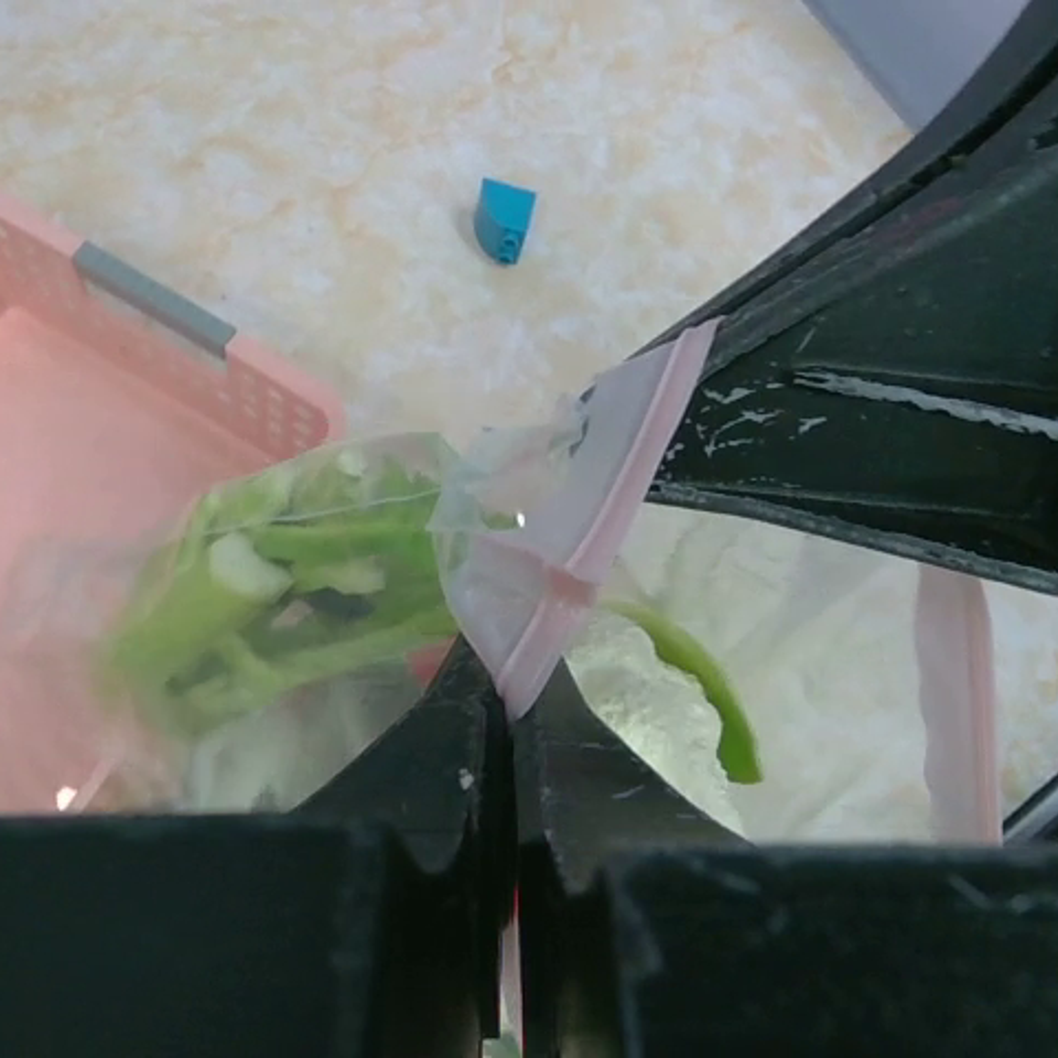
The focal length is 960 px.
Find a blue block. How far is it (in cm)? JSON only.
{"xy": [501, 219], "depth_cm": 53.0}
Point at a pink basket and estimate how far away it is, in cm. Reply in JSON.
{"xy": [7, 406], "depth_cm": 47.4}
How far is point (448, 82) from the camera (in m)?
0.594
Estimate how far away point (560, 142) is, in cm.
59.5
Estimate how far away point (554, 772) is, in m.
0.088
